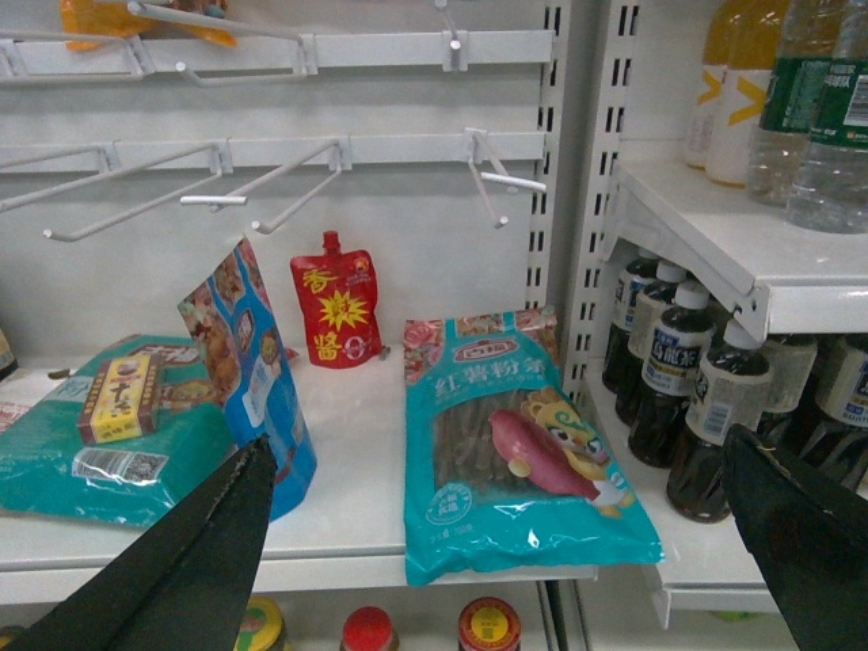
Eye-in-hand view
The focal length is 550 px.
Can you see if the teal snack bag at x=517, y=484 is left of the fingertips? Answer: no
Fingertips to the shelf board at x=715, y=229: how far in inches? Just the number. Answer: 15.5
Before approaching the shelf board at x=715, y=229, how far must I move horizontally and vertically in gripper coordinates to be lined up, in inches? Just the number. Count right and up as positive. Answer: [8.0, -2.9]
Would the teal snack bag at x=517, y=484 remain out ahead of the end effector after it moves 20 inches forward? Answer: no
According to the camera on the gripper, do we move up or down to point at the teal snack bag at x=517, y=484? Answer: down
